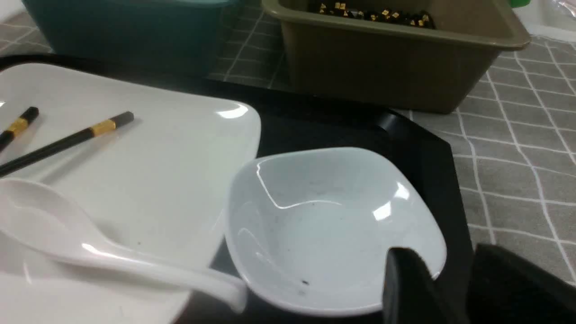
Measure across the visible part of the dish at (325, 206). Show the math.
Actual size ≈ 13.3 cm
Opposite edges: (227, 245), (434, 220)
Size in the image = √((434 - 227)² + (245 - 220)²) = 209 px
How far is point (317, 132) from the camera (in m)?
0.371
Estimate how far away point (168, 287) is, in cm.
23.6
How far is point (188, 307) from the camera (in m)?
0.228
